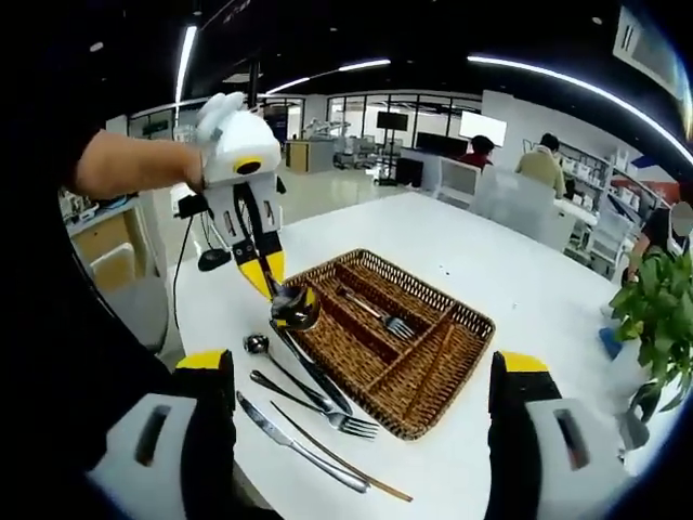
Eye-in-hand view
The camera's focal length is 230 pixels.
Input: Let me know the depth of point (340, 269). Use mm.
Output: 491
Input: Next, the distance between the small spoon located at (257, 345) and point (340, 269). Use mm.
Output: 238
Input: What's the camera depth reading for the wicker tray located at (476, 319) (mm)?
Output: 369
